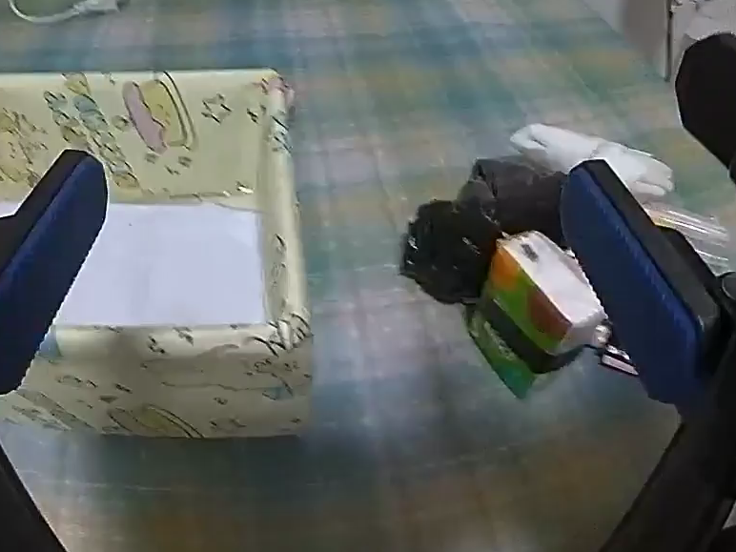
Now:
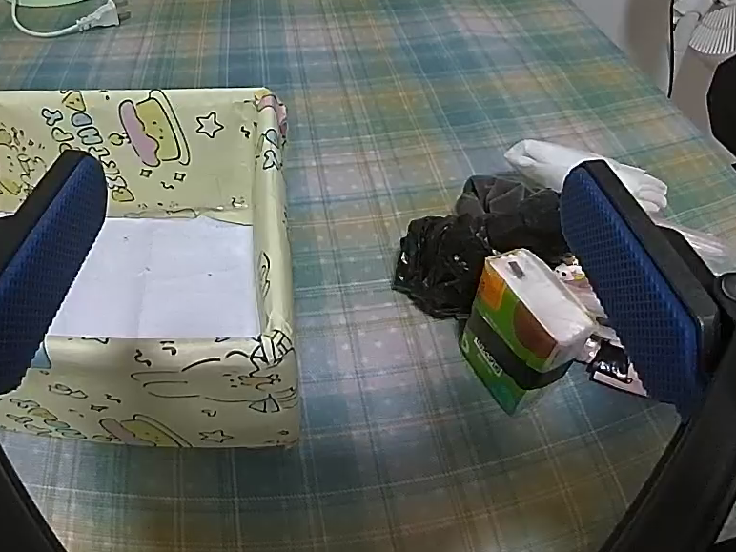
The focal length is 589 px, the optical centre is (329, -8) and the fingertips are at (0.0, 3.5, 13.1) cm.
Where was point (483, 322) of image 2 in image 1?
[494, 305]
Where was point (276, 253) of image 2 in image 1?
[290, 236]
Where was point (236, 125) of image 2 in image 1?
[243, 108]
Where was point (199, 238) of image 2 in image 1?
[205, 224]
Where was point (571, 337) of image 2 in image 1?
[584, 319]
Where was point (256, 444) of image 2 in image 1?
[269, 433]
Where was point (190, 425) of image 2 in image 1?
[201, 414]
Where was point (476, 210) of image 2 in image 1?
[484, 193]
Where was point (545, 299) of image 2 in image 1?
[559, 281]
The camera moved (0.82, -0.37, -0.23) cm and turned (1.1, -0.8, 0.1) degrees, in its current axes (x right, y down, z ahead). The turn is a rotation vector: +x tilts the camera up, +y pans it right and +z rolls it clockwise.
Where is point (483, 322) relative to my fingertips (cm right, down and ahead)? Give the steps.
Same point in image 1: (494, 305)
Lens distortion: noticeable, but triangulation still works here
Corrected for the turn = (494, 305) rotated by (-1.1, 0.8, -0.1) degrees = (505, 321)
Parallax in x = 505 − 483 = 22 px
Pixels from centre = 505 − 329 = 176 px
Depth = (focal length × move right − pixels from centre × move ahead) ÷ parallax = (589 × 0.82 − 176 × (-0.23)) ÷ 22 = (482.98 − (-40.48)) ÷ 22 = 523.46 ÷ 22 = 23.8 cm
Right of the camera ≈ 7.2 cm
Down from the camera ≈ 15.4 cm
Offset = (right, down, depth) − fingertips = (7.2, 15.4, 23.8) − (0.0, 3.5, 13.1) = (7.2, 11.9, 10.7) cm
Would closing now pinch that exact spot? no
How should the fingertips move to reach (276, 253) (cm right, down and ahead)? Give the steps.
Same point in image 1: (290, 236)
Lens distortion: too large to triangulate
Depth by eye ≈ 20.3 cm
Right of the camera ≈ -2.0 cm
Down from the camera ≈ 9.7 cm
Offset = (right, down, depth) − fingertips = (-2.0, 9.7, 20.3) − (0.0, 3.5, 13.1) = (-2.0, 6.2, 7.2) cm
Would closing now pinch that exact spot? no
